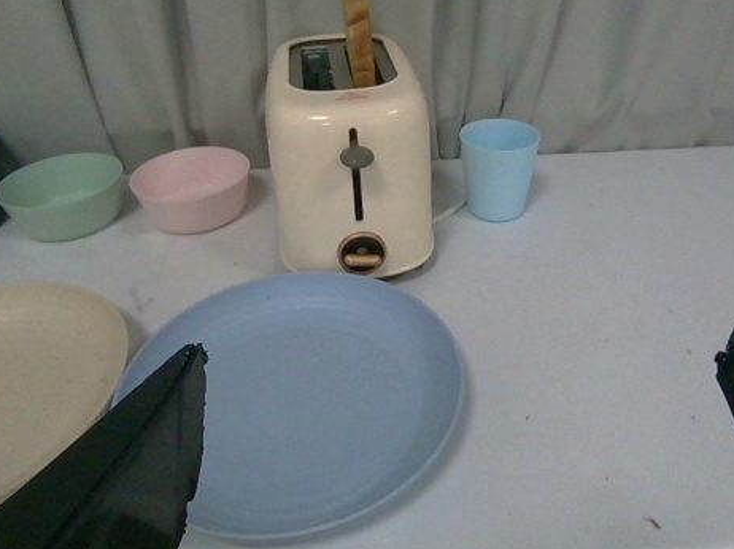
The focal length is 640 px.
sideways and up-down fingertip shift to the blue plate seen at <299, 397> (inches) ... left: 2.7 and down: 10.3
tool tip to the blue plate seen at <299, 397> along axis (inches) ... 9.2
